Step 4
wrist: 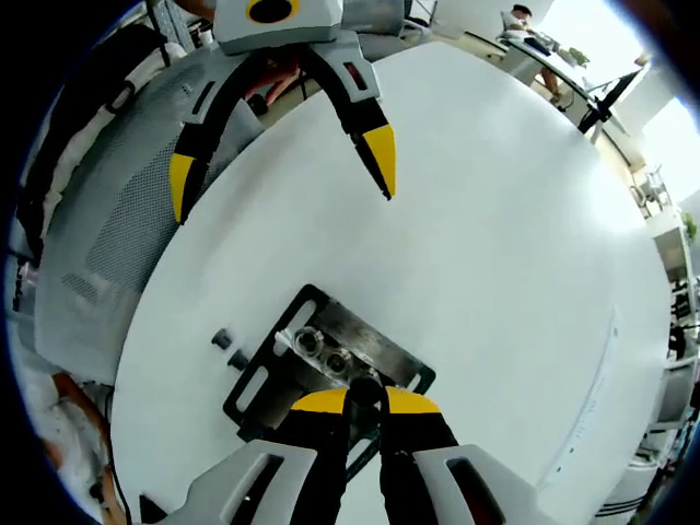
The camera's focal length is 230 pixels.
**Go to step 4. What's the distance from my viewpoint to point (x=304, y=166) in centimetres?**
22.9 centimetres

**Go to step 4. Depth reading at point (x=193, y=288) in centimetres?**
19.9 centimetres

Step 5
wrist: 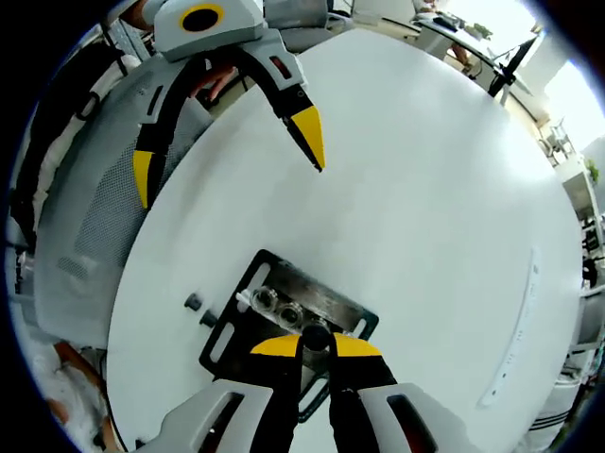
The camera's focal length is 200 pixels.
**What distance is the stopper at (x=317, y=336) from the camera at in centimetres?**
11.4 centimetres

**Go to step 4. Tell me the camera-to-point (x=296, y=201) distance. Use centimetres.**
22.0 centimetres

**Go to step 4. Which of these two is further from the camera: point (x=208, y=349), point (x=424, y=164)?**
Point (x=424, y=164)

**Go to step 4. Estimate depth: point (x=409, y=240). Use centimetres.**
21.5 centimetres

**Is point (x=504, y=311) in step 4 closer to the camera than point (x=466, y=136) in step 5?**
Yes

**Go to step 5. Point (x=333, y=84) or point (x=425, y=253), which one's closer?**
Point (x=425, y=253)

